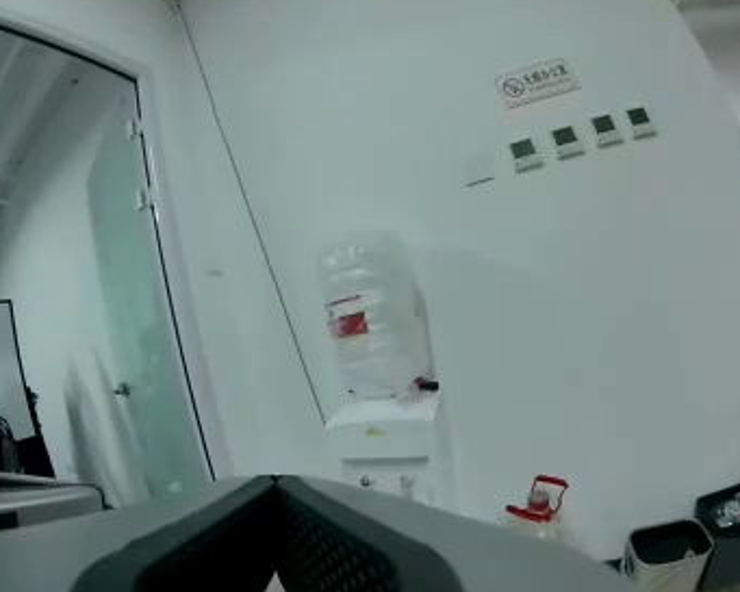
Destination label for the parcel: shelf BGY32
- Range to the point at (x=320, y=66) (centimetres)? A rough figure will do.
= 109
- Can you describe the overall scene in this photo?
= A tilted view shows a white-walled indoor space with a water dispenser topped by a large clear bottle. A glass door is on the left, and a sign and a row of four small control panels are on the wall at upper right. Bins and a container with a red handle sit at lower right, and dark gripper jaws show at the bottom edge.
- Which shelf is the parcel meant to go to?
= Shelf BGY32
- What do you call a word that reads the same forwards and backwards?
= A palindrome
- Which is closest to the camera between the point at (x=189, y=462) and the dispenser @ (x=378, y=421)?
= dispenser @ (x=378, y=421)
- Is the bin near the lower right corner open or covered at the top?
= The bin is open at the top.
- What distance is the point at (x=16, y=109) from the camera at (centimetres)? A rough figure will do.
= 144
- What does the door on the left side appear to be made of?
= The door appears to be made of greenish, translucent glass.
